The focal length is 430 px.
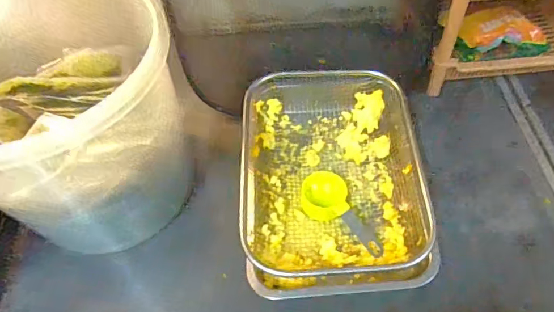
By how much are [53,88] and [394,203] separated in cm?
42.3

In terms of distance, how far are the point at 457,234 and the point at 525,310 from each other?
0.111 meters

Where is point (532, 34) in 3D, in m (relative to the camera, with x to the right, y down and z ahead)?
(0.388, -0.185, 0.621)

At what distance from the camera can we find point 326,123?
62.6 centimetres

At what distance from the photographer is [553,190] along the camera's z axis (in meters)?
0.527

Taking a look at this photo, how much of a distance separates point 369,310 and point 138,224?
0.288 metres

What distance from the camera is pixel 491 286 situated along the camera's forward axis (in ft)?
1.525

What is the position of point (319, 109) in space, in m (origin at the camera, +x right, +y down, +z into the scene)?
(0.065, -0.067, 0.638)

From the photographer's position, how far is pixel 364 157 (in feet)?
1.907

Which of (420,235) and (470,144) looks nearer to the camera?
(420,235)

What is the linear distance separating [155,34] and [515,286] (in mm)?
463

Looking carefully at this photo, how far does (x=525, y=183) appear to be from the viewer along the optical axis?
540mm

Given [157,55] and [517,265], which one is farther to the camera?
[517,265]

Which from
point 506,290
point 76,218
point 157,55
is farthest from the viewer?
point 76,218

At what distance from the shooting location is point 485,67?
602mm

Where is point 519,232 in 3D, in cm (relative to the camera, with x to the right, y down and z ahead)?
(30.2, 9.5, 50.2)

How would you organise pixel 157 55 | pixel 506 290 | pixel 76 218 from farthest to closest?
pixel 76 218 → pixel 506 290 → pixel 157 55

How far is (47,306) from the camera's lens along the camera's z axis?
0.514m

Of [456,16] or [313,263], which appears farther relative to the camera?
[456,16]

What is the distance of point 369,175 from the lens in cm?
56.6

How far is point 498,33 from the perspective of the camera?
600 millimetres

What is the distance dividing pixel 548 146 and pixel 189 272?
0.515 metres

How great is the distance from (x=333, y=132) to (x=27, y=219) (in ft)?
1.237
